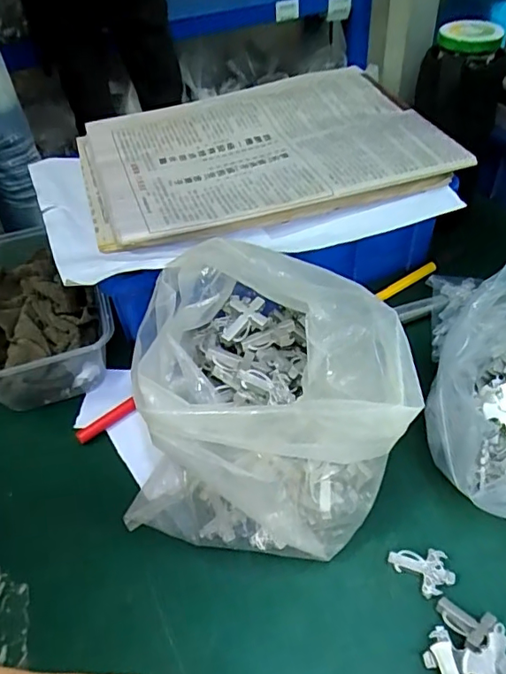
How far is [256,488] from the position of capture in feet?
0.893

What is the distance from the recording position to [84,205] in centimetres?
39.9

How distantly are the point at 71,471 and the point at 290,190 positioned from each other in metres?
0.243

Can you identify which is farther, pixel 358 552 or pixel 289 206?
pixel 289 206

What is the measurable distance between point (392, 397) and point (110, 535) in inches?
7.55

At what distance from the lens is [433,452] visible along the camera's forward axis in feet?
1.038

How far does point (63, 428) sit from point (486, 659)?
28.6cm

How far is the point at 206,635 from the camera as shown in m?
0.274

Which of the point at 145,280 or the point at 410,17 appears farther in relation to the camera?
the point at 410,17

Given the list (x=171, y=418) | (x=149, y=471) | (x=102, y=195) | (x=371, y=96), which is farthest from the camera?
(x=371, y=96)

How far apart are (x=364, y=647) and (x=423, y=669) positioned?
2.9 cm

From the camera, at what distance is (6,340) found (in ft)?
1.332

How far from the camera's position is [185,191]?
1.259ft

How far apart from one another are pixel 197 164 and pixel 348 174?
0.387 feet

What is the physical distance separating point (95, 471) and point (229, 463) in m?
0.126

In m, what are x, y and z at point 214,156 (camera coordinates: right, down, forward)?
(-0.031, -0.144, 0.421)

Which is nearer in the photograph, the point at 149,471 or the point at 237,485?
the point at 237,485

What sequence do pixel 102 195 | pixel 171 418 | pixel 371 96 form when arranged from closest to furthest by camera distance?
1. pixel 171 418
2. pixel 102 195
3. pixel 371 96

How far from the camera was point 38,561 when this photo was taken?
307 mm

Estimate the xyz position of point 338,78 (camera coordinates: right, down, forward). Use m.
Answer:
(0.078, -0.237, 0.485)

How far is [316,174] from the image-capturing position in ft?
1.278

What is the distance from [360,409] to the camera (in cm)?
24.6

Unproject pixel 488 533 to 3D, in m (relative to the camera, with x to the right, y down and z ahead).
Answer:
(0.136, 0.113, 0.305)
